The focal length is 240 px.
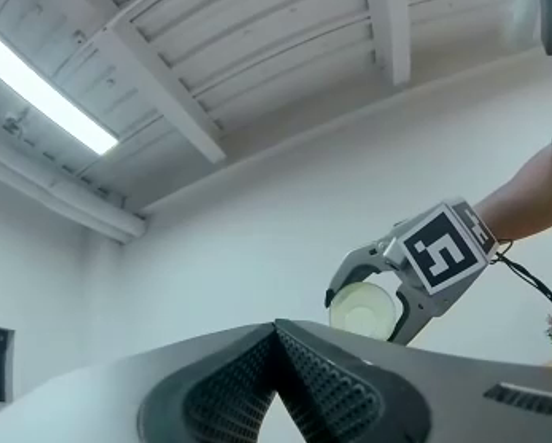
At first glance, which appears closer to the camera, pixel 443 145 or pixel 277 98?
pixel 443 145

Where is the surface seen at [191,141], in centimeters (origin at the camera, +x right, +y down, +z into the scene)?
(-55.3, -51.7, 144.8)

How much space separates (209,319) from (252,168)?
3.735ft

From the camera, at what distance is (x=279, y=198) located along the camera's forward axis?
5.357 ft

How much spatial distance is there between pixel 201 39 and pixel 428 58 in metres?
1.602

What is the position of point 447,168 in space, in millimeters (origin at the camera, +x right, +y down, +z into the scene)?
(1011, -293, 1197)

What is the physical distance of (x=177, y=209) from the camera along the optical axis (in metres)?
2.011

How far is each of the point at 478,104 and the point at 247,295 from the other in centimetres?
198.4

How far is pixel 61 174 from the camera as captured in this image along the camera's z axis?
1.289 metres

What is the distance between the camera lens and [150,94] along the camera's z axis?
111.8cm

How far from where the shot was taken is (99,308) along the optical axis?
1815mm

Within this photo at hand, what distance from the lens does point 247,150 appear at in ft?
5.510

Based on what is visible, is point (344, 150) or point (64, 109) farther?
point (344, 150)

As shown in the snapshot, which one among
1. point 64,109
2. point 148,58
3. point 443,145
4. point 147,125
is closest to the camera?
point 64,109

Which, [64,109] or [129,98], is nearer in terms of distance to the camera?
[64,109]

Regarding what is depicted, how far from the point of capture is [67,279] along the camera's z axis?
164.2 cm

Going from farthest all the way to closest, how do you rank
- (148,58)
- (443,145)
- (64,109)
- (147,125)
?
(147,125), (443,145), (148,58), (64,109)

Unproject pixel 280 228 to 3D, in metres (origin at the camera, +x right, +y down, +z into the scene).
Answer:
(0.031, 0.047, 1.555)

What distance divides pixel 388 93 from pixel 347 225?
95.1cm

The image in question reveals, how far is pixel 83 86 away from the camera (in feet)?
3.808

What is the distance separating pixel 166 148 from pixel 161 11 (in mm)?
1020

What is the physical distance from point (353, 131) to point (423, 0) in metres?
1.018

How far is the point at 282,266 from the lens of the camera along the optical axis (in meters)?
1.457
